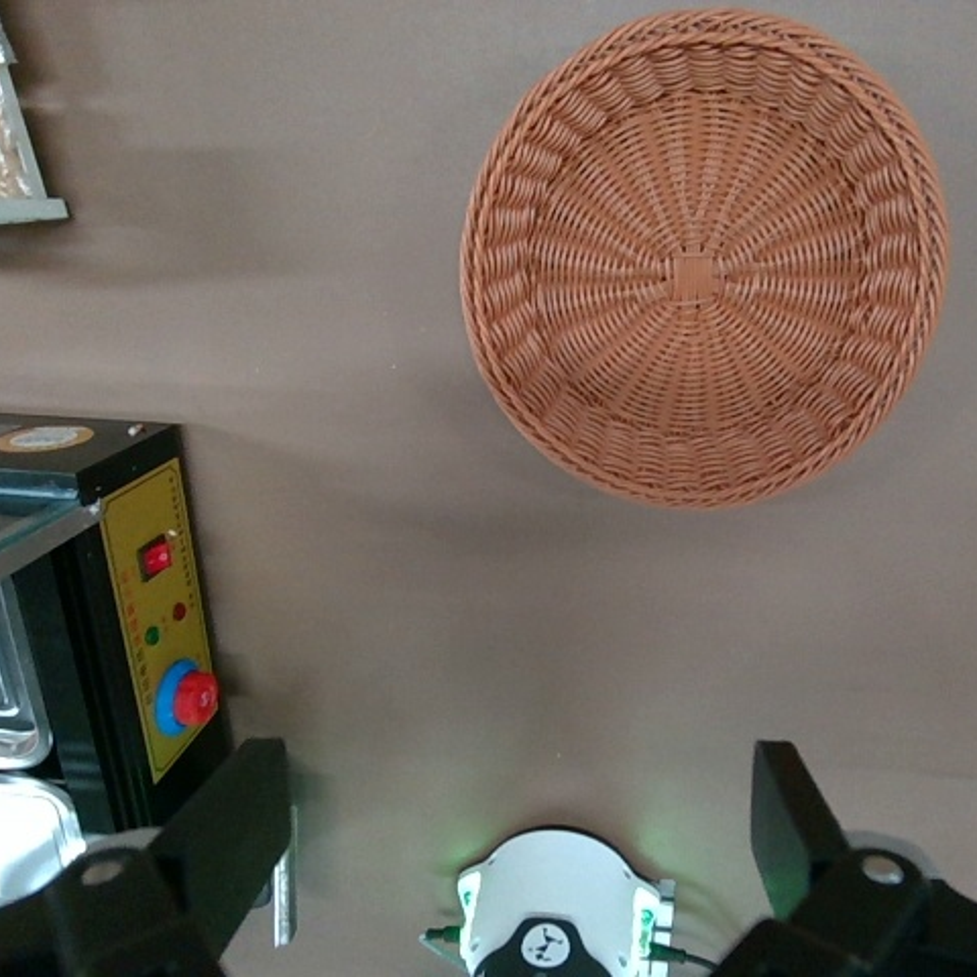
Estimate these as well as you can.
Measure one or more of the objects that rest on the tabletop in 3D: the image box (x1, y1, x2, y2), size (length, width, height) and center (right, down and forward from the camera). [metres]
1. round wicker basket: [462, 10, 949, 509], [0.283, 0.280, 0.059], [0.133, -0.135, 0.495] m

